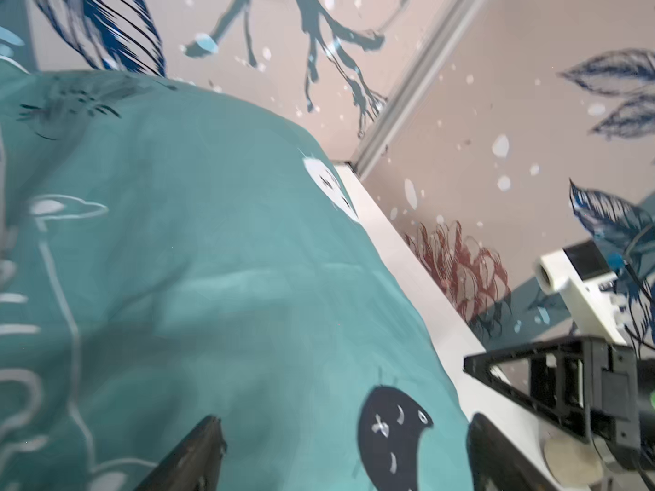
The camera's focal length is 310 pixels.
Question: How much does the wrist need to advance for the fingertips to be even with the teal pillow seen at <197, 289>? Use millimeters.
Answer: 88 millimeters

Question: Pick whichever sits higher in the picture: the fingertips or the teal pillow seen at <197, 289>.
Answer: The teal pillow seen at <197, 289>

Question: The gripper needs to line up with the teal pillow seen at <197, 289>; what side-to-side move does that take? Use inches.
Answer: Left: 3.3 inches

